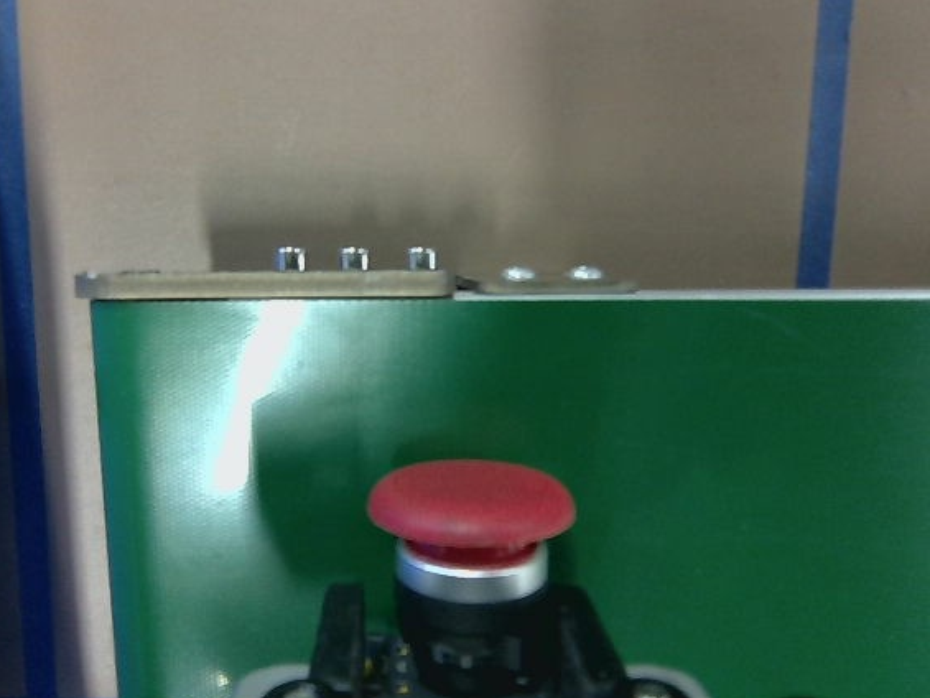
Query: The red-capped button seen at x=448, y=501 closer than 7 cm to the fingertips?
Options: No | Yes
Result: Yes
